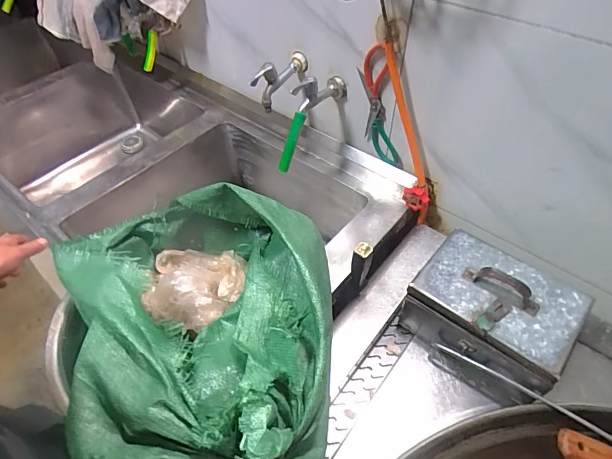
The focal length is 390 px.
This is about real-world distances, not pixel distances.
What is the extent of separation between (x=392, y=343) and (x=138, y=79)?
1194 millimetres

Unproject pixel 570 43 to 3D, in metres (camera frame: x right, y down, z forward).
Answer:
(0.355, -0.250, 0.510)

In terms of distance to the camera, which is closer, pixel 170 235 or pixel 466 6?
pixel 466 6

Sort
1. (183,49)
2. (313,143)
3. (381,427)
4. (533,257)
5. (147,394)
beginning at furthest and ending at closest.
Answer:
(183,49) > (313,143) > (533,257) > (381,427) > (147,394)

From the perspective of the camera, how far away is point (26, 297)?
1650mm

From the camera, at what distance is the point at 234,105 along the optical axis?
1114 mm

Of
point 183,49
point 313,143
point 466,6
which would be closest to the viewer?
point 466,6

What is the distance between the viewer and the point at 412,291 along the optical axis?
0.662m

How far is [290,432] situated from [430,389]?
329 millimetres

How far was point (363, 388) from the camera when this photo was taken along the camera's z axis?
68.1 cm

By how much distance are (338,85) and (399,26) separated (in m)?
0.190

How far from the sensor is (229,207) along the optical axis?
2.108ft

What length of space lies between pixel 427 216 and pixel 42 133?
1321 millimetres

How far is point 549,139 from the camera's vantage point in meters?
0.616

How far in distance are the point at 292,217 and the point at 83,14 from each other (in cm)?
93.9

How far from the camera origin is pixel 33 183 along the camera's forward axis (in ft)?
4.310

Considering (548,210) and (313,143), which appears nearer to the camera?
(548,210)

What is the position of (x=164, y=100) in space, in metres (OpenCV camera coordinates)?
(-0.480, -0.439, 1.315)

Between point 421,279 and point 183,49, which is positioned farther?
point 183,49

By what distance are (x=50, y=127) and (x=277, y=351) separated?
132.9 cm

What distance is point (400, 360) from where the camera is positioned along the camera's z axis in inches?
27.91

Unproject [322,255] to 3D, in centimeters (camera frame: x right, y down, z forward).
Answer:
(2.6, 4.0, 60.0)

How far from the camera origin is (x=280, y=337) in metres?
0.496
